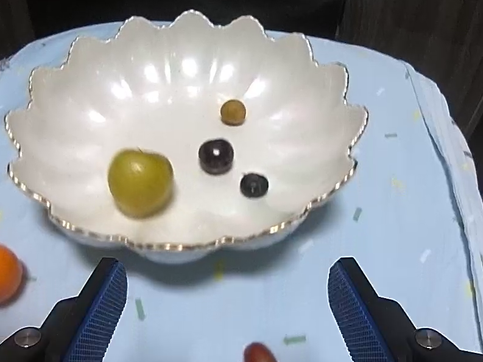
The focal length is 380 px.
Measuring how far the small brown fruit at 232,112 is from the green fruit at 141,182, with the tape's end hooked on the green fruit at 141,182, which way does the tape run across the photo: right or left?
right
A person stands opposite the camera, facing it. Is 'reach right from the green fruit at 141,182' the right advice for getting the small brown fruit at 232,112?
no
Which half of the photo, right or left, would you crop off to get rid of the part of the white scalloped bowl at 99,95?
left
